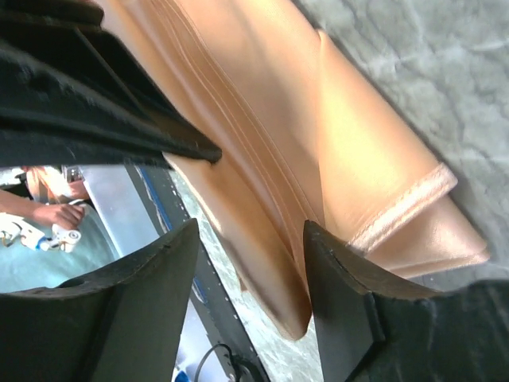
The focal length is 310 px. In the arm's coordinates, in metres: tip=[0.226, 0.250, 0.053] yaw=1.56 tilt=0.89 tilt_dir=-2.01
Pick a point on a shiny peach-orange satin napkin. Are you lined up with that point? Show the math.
Shiny peach-orange satin napkin: pixel (319, 150)
Going straight down, the gripper lands at: (278, 212)
Gap right in the image ≈ 0.015 m
Gap up in the image ≈ 0.036 m
Image right, in the arm's axes = (cos(yaw), sin(yaw)) = (cos(1.56), sin(1.56)) = (0.011, 1.000)
Image up, in the arm's axes = (-sin(yaw), cos(yaw)) = (-1.000, 0.011)
Move = gap right · image right + gap up · image up = 0.015 · (0.011, 1.000) + 0.036 · (-1.000, 0.011) = (-0.036, 0.015) m
Goal = tip + move = (0.226, 0.250) + (-0.036, 0.015) = (0.190, 0.265) m
Distance to move = √((-0.036)² + 0.015²) = 0.039 m
Lined up (within 0.02 m)? 0.039 ≥ 0.02, so no
